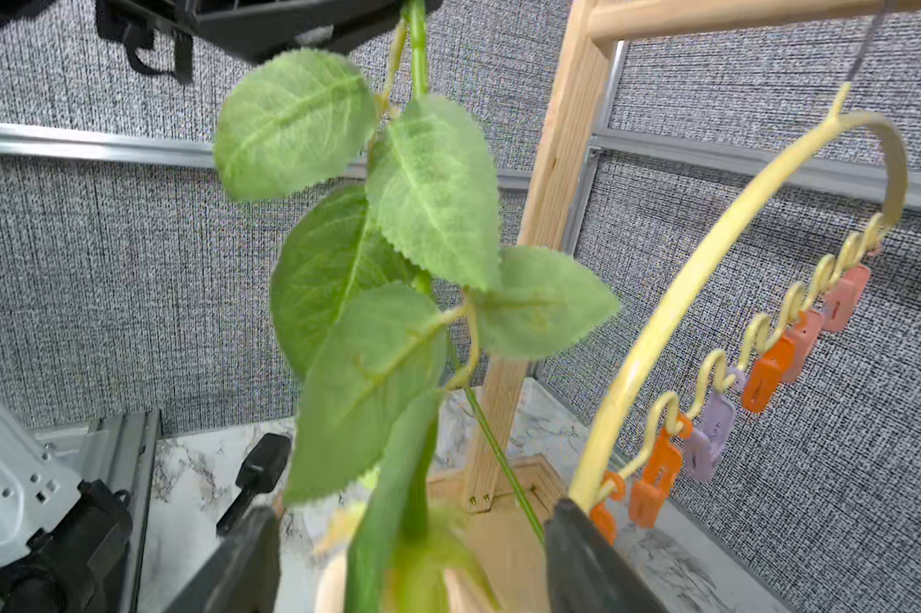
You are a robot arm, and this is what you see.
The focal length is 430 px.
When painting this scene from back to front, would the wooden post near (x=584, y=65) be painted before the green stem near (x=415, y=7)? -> yes
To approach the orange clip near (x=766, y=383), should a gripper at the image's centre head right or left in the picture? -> right
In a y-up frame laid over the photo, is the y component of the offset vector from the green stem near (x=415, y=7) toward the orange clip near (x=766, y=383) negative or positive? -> negative
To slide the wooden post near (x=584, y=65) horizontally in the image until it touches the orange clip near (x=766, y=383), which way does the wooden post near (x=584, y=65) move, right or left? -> right
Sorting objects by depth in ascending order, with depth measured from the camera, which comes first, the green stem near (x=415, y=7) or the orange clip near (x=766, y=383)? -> the green stem
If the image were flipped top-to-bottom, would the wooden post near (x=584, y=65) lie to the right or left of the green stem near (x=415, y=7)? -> right
